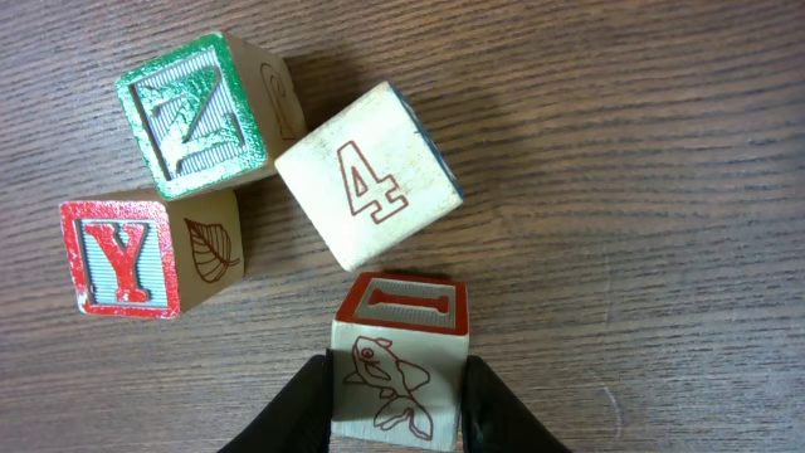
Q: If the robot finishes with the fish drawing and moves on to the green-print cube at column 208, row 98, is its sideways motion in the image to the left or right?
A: left
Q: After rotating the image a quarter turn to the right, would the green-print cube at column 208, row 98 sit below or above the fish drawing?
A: above
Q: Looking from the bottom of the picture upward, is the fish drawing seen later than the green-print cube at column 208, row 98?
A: no
